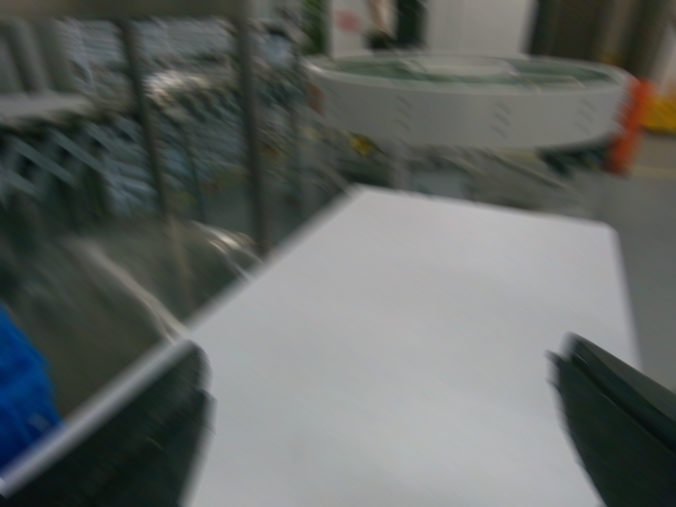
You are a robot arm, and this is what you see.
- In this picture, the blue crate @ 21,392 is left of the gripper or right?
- left
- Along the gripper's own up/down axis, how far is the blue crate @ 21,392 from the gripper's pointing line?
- 222mm down
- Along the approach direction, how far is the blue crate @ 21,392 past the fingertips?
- 194mm
